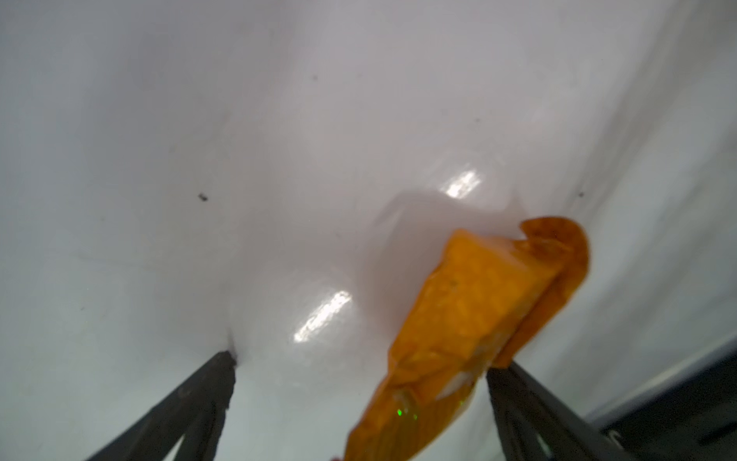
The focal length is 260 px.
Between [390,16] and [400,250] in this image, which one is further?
[400,250]

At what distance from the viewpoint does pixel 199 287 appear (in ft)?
0.29

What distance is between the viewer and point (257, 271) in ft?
0.28

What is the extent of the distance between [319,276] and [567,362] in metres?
0.10

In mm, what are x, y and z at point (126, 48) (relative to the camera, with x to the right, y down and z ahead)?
(-61, -42, 61)

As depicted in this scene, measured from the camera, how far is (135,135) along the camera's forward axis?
68mm

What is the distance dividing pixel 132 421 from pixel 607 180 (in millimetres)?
194

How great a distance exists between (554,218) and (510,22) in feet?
0.18

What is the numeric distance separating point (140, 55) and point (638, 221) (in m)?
0.15

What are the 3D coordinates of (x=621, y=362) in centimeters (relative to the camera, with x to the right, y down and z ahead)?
(9.7, 4.7, 10.7)

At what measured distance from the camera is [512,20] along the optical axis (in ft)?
0.21

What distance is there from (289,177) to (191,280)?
0.05 metres

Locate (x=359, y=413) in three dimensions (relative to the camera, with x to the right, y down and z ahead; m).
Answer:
(-0.004, 0.071, 0.112)

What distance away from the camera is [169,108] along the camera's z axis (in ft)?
0.22

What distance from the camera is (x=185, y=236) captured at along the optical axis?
0.264 ft

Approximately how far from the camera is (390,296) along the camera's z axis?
0.301 ft

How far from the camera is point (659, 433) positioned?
11.3 centimetres

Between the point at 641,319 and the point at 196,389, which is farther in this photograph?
the point at 641,319

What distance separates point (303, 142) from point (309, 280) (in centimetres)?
4.2

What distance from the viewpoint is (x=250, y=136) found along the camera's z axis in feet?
0.23
